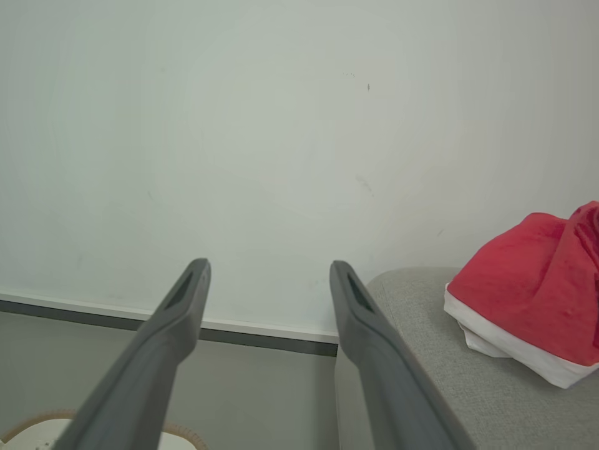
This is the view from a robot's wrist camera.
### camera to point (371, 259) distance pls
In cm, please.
65cm

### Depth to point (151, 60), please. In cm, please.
53cm

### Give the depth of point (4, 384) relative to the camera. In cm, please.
55cm

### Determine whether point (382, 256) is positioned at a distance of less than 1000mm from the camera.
yes

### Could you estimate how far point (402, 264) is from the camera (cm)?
65cm

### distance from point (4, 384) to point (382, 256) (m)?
0.86m

